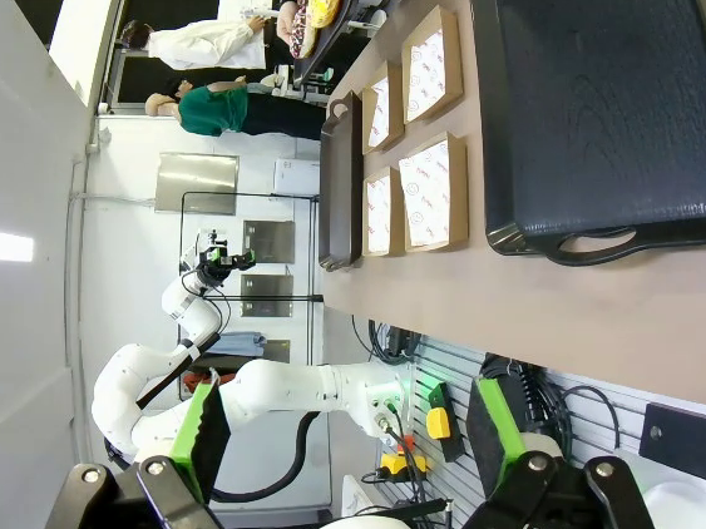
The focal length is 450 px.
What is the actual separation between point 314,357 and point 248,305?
32.54 inches

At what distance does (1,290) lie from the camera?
2.189 metres

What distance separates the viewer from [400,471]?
3.012 ft

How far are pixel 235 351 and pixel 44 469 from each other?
2.090 meters

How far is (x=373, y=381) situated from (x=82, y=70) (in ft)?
12.914

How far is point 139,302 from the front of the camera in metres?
3.914

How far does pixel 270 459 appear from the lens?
4172mm

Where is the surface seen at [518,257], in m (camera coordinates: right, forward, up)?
(0.176, 0.463, 0.007)

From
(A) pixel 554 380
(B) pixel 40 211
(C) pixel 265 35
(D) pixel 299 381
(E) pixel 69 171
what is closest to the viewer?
(A) pixel 554 380

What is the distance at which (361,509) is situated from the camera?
3.537ft

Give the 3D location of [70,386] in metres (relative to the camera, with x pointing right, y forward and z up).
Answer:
(-2.486, 3.387, -1.091)

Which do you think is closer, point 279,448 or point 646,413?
point 646,413

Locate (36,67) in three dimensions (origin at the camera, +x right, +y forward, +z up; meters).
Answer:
(-2.122, 2.336, 1.341)

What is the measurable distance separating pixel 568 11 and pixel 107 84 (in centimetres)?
471.2

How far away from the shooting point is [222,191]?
165.92 inches

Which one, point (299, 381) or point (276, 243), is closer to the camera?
point (299, 381)

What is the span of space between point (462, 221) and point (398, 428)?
1.970 feet

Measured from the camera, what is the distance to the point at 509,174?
0.458 meters

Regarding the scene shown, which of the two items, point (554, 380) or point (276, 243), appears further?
point (276, 243)

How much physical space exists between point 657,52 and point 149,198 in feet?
14.218

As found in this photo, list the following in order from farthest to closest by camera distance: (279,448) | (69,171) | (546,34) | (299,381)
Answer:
1. (279,448)
2. (69,171)
3. (299,381)
4. (546,34)

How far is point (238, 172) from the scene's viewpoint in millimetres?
4279

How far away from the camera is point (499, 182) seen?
46.0cm
